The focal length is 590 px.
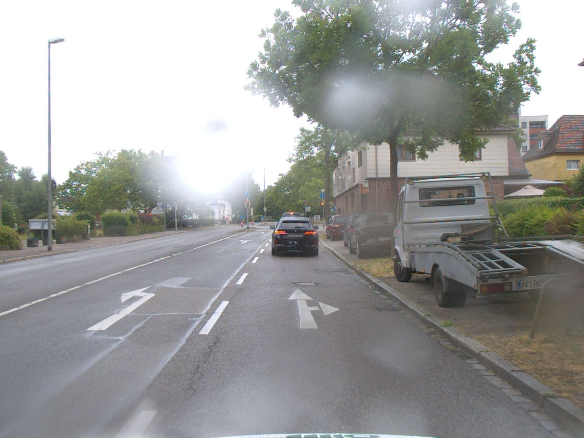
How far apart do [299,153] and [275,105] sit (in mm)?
22148

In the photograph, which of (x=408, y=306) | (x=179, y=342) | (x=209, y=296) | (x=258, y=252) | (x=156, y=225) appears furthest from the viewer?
(x=156, y=225)

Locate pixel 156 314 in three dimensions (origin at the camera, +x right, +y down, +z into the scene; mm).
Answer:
(-2071, 1399, 9065)

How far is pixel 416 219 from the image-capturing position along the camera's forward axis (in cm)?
1221

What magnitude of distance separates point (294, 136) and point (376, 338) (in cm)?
3679

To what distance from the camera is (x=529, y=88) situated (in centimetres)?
1554

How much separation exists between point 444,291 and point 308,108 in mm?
8739

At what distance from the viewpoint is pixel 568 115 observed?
69.5 m

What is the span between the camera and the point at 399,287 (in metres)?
11.9

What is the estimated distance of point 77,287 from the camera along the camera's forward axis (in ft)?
40.8

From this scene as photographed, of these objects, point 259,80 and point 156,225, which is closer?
point 259,80

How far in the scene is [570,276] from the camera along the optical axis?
774 centimetres

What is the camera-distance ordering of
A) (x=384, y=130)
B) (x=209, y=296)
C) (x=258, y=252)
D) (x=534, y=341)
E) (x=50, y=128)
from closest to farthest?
(x=534, y=341), (x=209, y=296), (x=384, y=130), (x=258, y=252), (x=50, y=128)

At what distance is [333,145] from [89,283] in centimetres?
2779

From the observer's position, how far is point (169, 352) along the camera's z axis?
6.70 meters

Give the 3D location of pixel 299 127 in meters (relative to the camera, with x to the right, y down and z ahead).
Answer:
(0.54, -5.90, 39.99)

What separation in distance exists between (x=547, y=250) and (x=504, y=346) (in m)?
2.63

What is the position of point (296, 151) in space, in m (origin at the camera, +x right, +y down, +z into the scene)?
(0.30, -4.57, 41.75)

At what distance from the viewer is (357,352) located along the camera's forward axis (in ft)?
22.5

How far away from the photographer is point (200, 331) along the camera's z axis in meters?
7.74

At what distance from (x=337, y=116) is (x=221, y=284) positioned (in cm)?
741

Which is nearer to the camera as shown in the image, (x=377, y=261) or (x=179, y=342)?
(x=179, y=342)
